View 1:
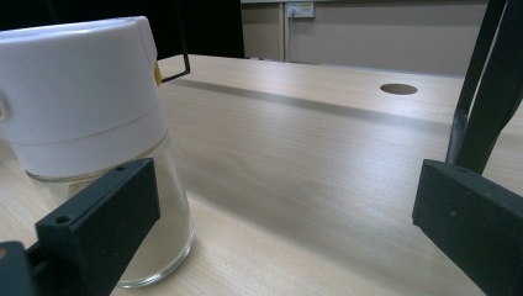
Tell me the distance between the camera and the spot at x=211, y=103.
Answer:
16.8 in.
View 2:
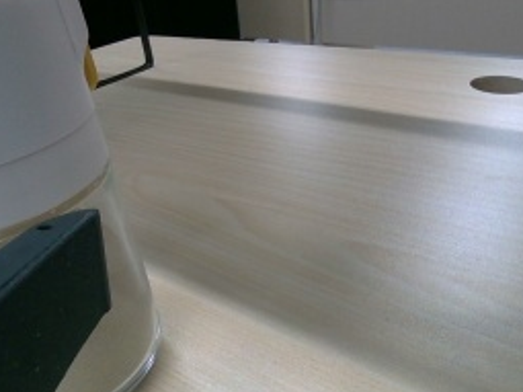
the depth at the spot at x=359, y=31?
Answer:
65.0 in.
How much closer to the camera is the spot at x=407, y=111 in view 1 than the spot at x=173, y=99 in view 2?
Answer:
4.0 in.
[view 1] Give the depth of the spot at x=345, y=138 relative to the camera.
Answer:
12.4 in.
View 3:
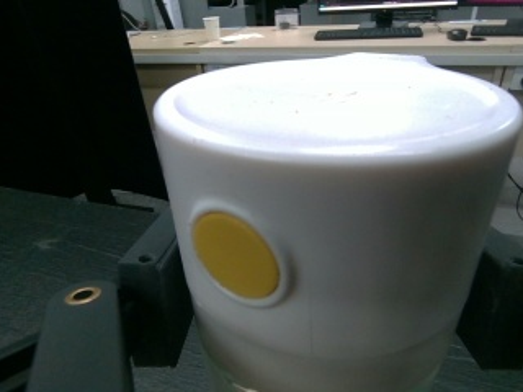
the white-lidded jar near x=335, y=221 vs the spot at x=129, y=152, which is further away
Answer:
The spot at x=129, y=152.
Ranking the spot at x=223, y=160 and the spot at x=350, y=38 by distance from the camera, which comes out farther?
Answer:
The spot at x=350, y=38.
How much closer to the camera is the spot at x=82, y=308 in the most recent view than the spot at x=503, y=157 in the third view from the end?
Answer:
8.0 in.
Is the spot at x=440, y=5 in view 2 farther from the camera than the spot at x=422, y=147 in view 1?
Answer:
Yes.
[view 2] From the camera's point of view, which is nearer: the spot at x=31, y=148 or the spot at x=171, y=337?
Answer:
The spot at x=31, y=148.
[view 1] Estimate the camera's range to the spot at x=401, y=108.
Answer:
15.0 in.
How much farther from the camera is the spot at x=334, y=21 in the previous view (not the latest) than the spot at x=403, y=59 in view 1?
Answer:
9.0 in.
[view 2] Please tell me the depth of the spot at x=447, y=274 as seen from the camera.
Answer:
8.7 in.
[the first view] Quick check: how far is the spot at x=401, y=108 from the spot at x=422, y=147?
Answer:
4.2 in.
